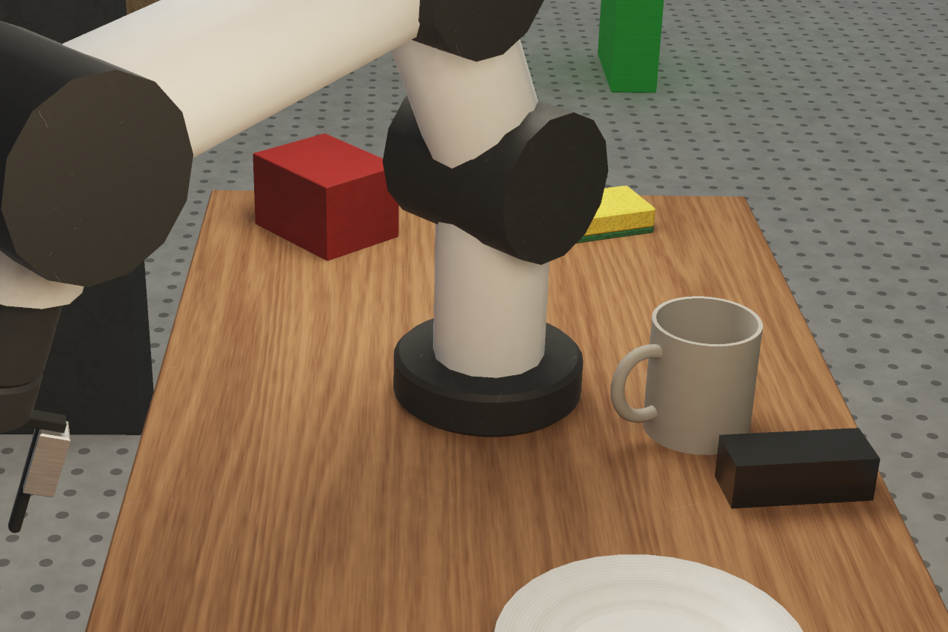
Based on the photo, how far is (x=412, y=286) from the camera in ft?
4.528

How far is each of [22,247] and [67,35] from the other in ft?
5.223

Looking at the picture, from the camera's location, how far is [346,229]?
1.423 meters

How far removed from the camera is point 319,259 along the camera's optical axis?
142.5cm

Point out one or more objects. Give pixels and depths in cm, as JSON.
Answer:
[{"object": "block", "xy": [796, 468], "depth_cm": 107.7}]

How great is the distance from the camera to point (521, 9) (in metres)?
1.012

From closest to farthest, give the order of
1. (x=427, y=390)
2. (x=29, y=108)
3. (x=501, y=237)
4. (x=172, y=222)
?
1. (x=29, y=108)
2. (x=172, y=222)
3. (x=501, y=237)
4. (x=427, y=390)

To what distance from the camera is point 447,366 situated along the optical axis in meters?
1.178

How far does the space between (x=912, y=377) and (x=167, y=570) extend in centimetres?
204.9

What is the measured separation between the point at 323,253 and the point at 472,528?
437mm

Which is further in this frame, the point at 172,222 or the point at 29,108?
the point at 172,222

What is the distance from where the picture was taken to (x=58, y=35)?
226.0 centimetres

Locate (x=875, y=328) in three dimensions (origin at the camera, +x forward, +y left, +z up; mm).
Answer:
(2976, -747, -24)

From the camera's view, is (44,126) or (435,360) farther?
(435,360)

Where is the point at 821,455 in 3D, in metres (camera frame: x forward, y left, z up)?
(1.085, -0.236, -0.095)

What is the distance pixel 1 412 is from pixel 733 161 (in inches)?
119.81

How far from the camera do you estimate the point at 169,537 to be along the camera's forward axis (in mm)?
1036

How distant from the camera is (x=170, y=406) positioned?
1186 mm
